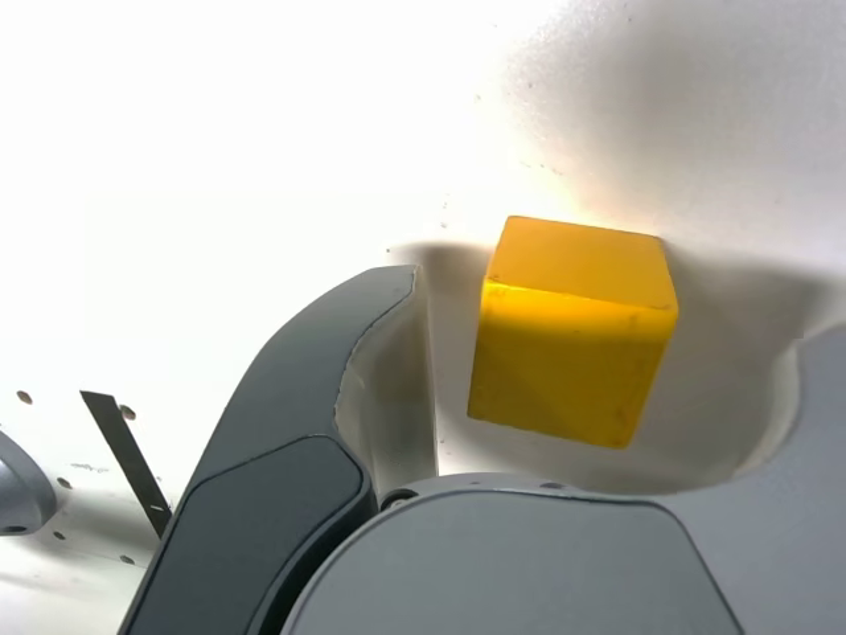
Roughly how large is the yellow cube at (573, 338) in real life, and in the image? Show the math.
Real span: about 5.4 cm
Edges: (558, 436), (591, 228)
Span in pixels = sqrt((591 - 558)^2 + (436 - 228)^2) = 211 px
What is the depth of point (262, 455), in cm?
7.3
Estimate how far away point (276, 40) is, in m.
0.135
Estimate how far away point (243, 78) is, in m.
0.142
